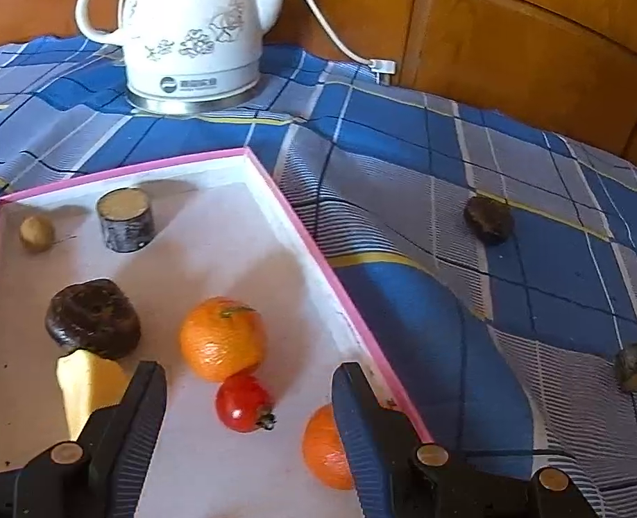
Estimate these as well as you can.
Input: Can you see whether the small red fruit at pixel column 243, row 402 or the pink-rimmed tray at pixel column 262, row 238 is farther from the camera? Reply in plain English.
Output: The more distant is the pink-rimmed tray.
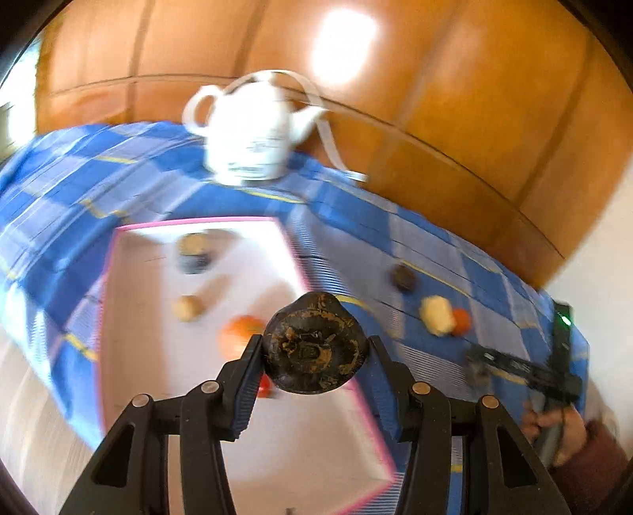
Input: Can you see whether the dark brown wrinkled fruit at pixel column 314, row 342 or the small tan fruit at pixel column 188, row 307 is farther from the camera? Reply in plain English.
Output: The more distant is the small tan fruit.
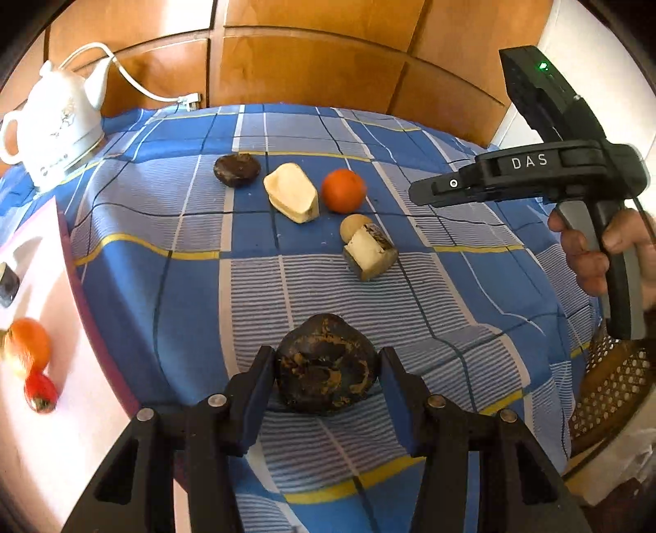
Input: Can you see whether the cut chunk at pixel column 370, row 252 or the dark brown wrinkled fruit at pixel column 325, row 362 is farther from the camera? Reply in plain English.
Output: The more distant is the cut chunk.
